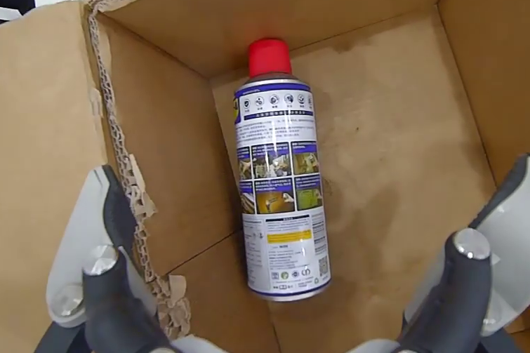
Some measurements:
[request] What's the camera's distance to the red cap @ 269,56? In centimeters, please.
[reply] About 26.2 cm.
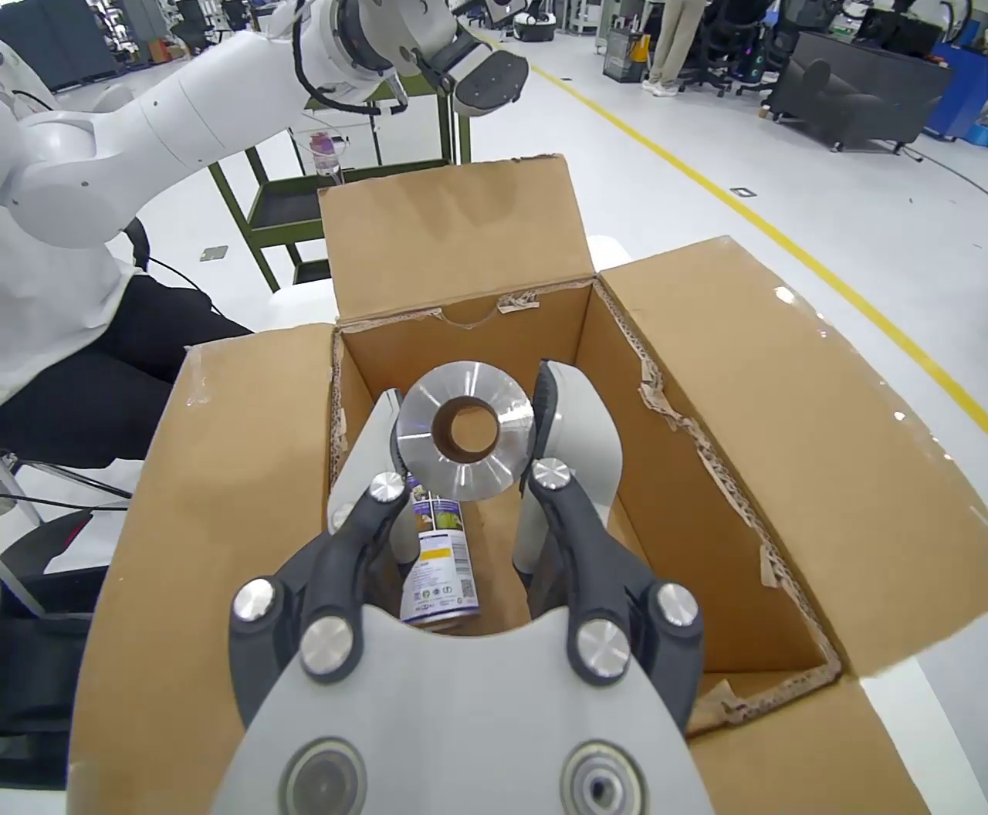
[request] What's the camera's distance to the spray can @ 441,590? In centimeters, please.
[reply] About 26.1 cm.
